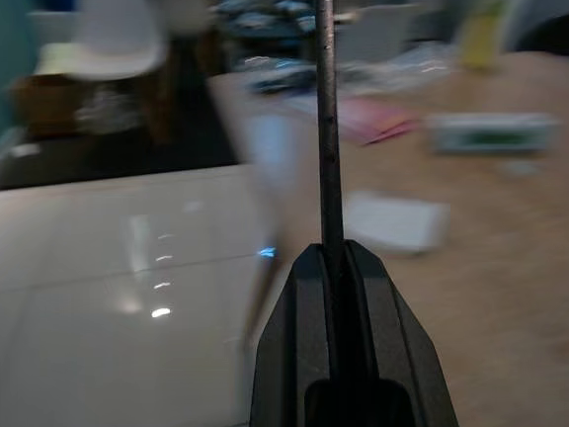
1. I'd like the distance from the camera to pixel (225, 423). Report lengths in inches. Leave out the unit.
31.6
2. Tell me the distance between the camera and pixel (311, 269). Report lengths in inches. Leave out the unit.
3.5
3. What distance separates pixel (334, 339) from pixel (138, 407), in inches? Leave out the unit.
35.2
